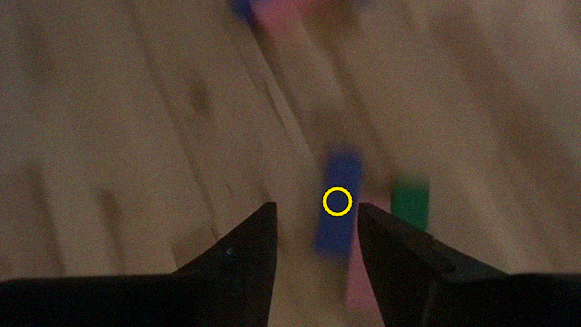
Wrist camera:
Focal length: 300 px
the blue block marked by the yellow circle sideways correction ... right by 18 mm
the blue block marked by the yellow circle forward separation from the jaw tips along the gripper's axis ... 89 mm
